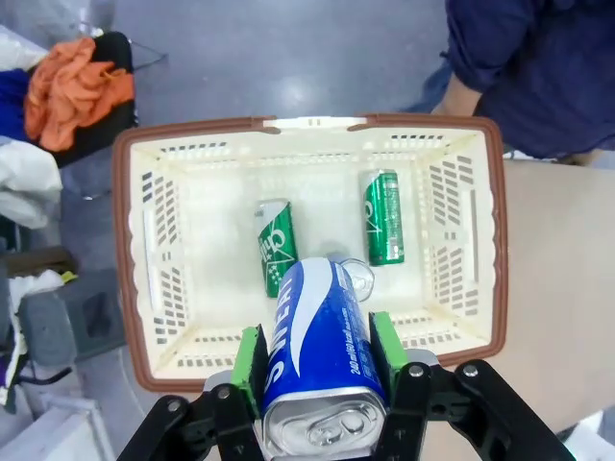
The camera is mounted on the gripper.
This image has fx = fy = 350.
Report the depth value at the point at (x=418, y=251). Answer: Approximately 47.2 centimetres.
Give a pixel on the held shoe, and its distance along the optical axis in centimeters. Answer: This photo doesn't show any held shoe.
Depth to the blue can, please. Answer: Roughly 11.5 centimetres from the viewpoint.
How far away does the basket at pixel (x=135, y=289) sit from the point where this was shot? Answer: 28.9 centimetres, roughly.
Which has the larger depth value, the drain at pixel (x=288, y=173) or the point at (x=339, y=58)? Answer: I don't see a drain.
